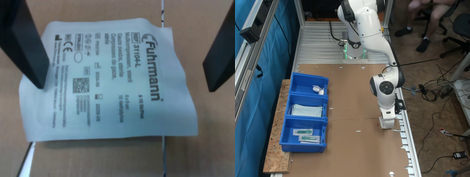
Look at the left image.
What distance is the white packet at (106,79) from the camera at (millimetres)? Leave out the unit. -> 117
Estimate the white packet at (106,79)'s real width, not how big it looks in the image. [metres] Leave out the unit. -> 0.087
